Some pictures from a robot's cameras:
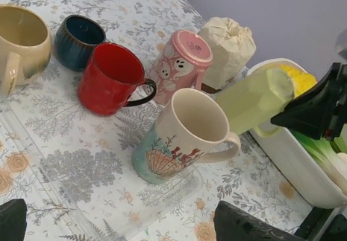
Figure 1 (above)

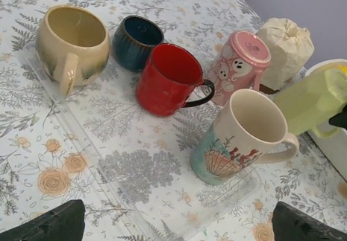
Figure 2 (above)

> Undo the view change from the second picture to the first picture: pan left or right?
left
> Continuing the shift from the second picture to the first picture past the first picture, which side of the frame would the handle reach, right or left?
left
